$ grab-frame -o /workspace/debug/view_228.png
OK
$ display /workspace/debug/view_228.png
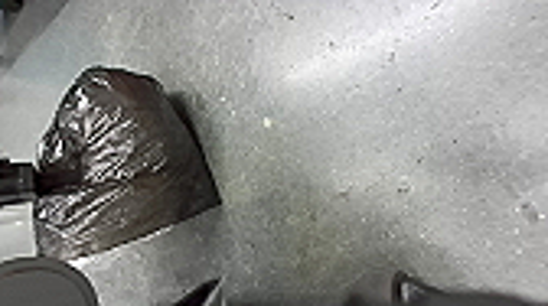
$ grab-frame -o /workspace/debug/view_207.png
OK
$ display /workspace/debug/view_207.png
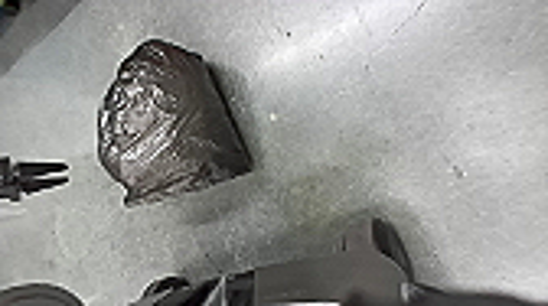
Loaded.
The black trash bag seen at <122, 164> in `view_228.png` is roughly 24.4 centimetres across.
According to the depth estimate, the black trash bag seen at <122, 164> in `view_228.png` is 45.2 centimetres from the camera.
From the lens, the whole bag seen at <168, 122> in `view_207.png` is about 56.2 centimetres away.
